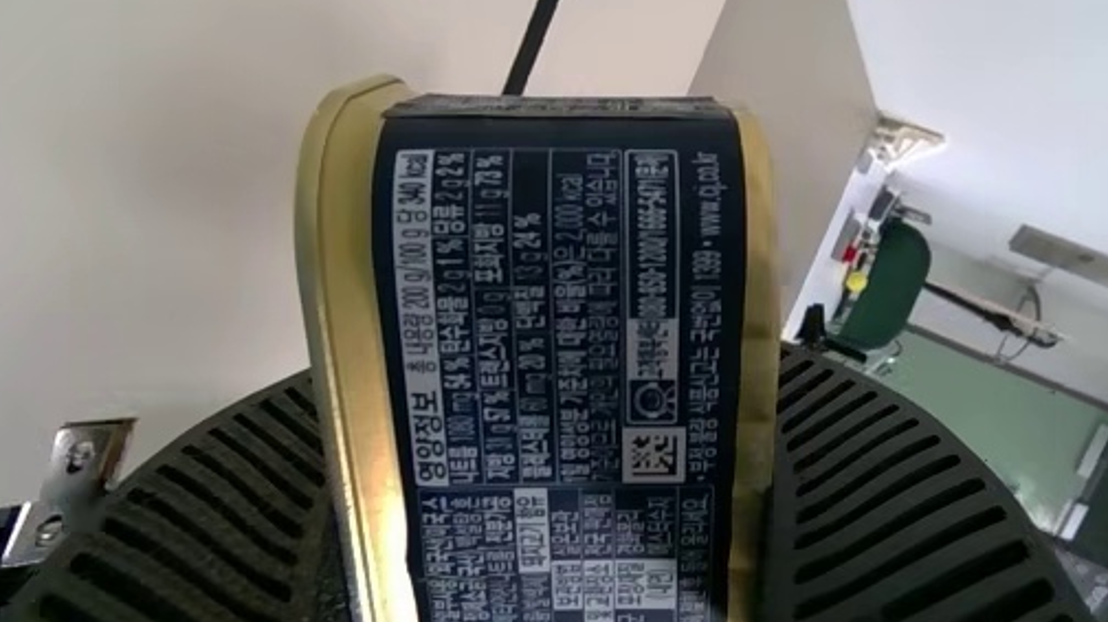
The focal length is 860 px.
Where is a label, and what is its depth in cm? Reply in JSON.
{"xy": [561, 256], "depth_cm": 8.9}
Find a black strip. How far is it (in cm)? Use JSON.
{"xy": [548, 3], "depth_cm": 60.8}
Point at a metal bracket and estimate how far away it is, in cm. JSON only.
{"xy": [89, 449], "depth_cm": 42.5}
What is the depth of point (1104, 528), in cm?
435.6
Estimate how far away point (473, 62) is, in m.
0.563
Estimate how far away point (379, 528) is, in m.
0.097
